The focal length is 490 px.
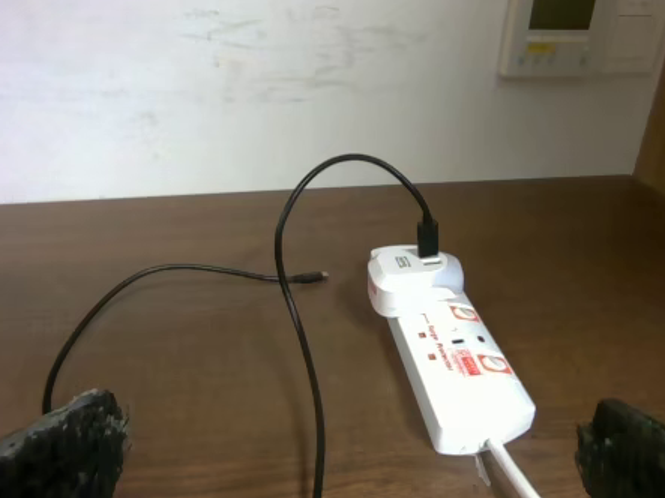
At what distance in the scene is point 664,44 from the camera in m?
0.600

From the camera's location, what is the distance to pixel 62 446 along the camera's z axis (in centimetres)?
7.9

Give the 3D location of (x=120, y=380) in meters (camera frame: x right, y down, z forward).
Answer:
(-0.145, 0.090, 0.343)

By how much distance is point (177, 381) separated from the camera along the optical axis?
1.118ft

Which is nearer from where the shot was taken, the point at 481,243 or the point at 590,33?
the point at 481,243

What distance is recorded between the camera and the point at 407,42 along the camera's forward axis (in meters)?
0.562

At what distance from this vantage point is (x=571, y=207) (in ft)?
1.937

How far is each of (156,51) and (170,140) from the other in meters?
0.098

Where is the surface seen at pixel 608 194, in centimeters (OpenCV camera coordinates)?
(37.1, -7.3, 63.0)

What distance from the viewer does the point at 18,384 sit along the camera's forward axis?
340 millimetres

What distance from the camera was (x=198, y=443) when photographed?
0.971 feet

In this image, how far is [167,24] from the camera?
0.519m

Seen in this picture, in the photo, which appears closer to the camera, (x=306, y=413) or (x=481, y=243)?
(x=306, y=413)

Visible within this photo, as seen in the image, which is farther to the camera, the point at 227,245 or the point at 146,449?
the point at 227,245

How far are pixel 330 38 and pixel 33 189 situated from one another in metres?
0.387

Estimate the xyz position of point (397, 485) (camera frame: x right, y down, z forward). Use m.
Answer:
(0.036, 0.131, 0.270)

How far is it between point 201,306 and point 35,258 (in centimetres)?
19.3

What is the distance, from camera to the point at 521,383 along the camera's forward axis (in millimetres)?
334

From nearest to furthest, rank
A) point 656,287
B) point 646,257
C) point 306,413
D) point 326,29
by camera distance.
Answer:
point 306,413 → point 656,287 → point 646,257 → point 326,29

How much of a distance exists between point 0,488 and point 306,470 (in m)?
0.234

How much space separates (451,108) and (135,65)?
1.219 feet

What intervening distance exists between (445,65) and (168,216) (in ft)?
1.222

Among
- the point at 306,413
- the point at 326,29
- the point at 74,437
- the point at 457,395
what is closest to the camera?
the point at 74,437
